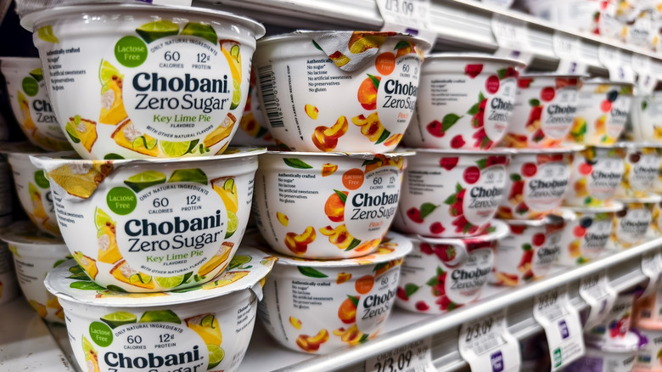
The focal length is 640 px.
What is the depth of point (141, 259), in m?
0.266
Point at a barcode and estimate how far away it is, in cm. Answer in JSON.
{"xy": [270, 97], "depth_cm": 32.5}
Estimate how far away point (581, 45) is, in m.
0.481
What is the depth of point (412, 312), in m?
0.392
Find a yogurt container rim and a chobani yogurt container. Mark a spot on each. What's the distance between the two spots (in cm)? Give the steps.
Yogurt container rim: at (163, 298), depth ≈ 26.4 cm
Chobani yogurt container: at (145, 77), depth ≈ 24.9 cm
Offset in the image plane ≈ 8.8 cm
Depth offset = 26.4 − 24.9 = 1.5 cm
Straight-line distance = √(offset in the image plane² + depth offset²) = √(8.8² + 1.5²) = 8.9 cm
